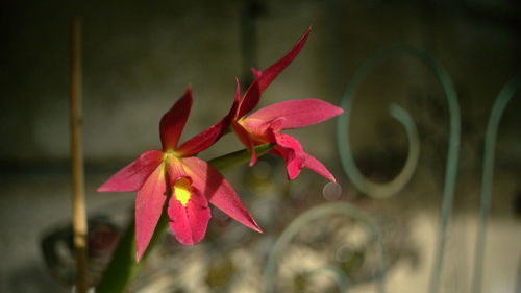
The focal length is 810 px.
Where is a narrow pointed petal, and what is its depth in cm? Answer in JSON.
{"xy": [297, 113], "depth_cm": 39.7}
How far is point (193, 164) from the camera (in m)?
0.383
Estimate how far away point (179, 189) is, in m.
0.376
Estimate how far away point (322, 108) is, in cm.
39.9
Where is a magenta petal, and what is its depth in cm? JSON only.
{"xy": [149, 209], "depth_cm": 36.5}
